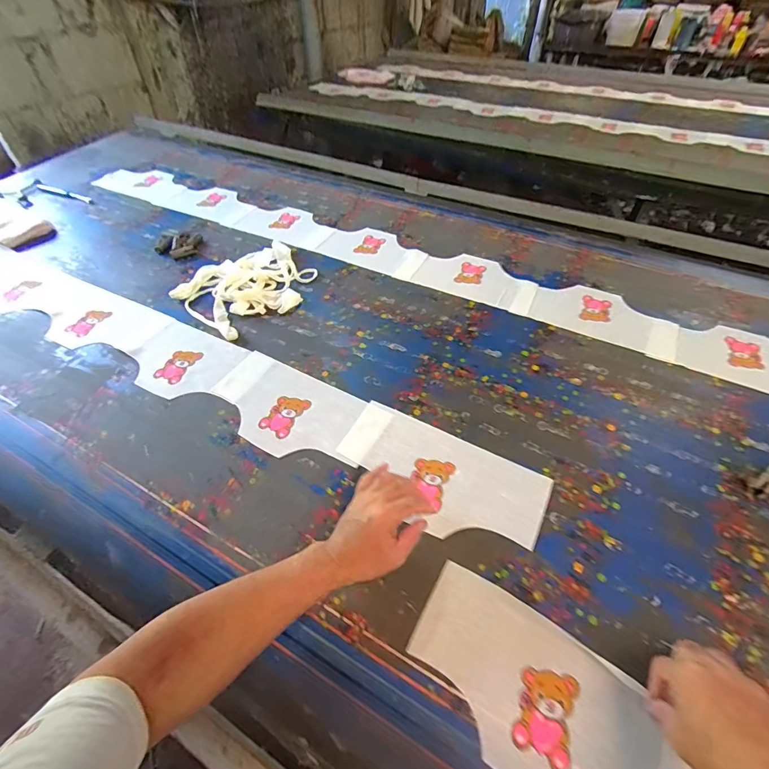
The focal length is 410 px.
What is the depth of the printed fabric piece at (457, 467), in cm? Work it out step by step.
Opposite edges: (341, 441), (540, 529)
Actual size ≈ 34.0 cm
Size in the image = sqrt((540 - 341)^2 + (529 - 441)^2) = 218 px
Distance = focal length * actual size / size in the image = 410 * 34.0 / 218 = 63.9 cm
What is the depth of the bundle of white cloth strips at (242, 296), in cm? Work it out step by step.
Opposite edges: (169, 295), (317, 271)
Actual size ≈ 35.1 cm
Size in the image = sqrt((317 - 169)^2 + (295 - 271)^2) = 150 px
Distance = focal length * actual size / size in the image = 410 * 35.1 / 150 = 95.9 cm
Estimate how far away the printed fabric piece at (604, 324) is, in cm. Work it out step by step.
Opposite edges: (535, 295), (677, 340)
Actual size ≈ 31.8 cm
Size in the image = sqrt((677 - 535)^2 + (340 - 295)^2) = 149 px
Distance = focal length * actual size / size in the image = 410 * 31.8 / 149 = 87.5 cm
